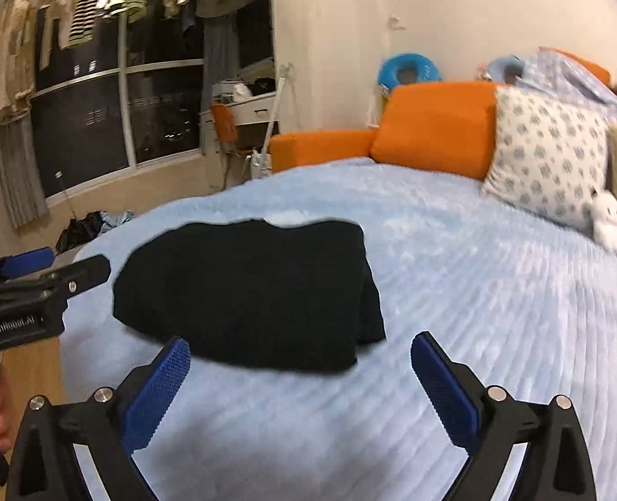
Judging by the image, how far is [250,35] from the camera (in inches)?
75.29

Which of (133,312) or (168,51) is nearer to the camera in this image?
(133,312)

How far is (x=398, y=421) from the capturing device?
7.06 inches

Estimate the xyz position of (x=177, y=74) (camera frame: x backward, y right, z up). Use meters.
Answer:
(-1.928, -1.176, 1.620)

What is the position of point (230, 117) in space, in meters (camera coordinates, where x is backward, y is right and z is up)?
(-1.715, -0.536, 0.936)

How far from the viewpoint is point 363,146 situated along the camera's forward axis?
1046mm

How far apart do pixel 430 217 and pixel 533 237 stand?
0.820 ft

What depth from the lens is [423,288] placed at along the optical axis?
0.333 metres

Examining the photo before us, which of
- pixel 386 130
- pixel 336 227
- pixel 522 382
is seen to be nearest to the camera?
pixel 522 382

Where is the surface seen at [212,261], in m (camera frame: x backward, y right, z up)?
(-0.270, -0.098, -0.011)

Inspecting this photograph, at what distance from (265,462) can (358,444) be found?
0.230ft

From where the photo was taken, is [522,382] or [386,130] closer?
[522,382]

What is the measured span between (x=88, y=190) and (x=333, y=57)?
203.3cm

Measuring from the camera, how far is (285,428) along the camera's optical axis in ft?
0.595

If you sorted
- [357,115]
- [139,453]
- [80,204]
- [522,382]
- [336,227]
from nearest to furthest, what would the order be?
[139,453]
[522,382]
[336,227]
[357,115]
[80,204]

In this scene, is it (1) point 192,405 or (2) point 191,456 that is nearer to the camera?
(2) point 191,456

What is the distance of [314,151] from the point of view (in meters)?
0.900

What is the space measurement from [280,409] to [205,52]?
2736 millimetres

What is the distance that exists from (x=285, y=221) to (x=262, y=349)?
1.113ft

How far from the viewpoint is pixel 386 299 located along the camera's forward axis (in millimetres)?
319

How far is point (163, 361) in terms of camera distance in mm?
86

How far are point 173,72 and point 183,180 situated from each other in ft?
3.457

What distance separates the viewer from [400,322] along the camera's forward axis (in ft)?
0.931
